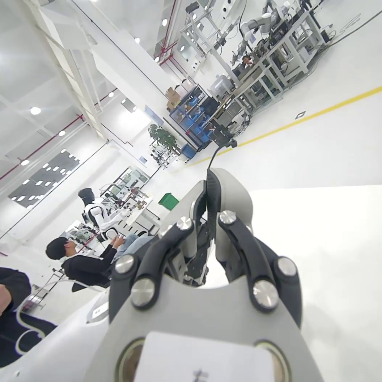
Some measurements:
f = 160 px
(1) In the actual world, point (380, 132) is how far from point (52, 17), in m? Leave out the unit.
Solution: 5.87
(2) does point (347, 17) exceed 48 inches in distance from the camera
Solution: yes
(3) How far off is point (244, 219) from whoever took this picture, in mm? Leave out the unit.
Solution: 91
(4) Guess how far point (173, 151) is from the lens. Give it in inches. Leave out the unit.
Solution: 230
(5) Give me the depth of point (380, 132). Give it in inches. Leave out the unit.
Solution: 41
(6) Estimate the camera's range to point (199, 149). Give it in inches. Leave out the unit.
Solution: 205
